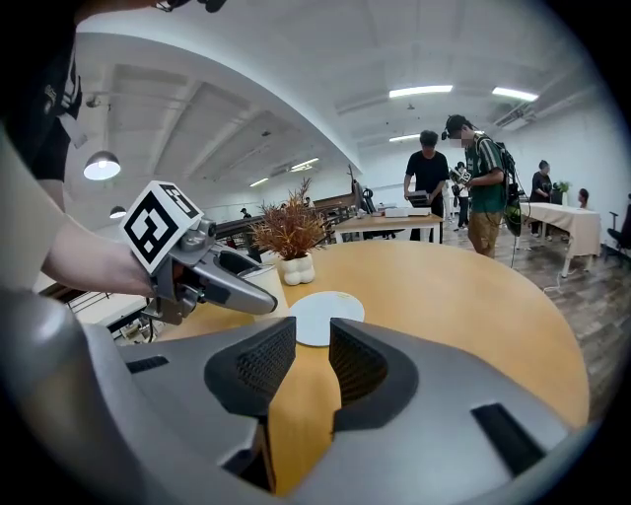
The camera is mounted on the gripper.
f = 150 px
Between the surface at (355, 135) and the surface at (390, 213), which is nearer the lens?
the surface at (390, 213)

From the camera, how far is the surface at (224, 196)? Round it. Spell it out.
five hundred ninety-eight centimetres

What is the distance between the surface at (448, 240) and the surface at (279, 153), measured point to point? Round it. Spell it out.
five hundred sixty-four centimetres

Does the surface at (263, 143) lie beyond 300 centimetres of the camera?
yep

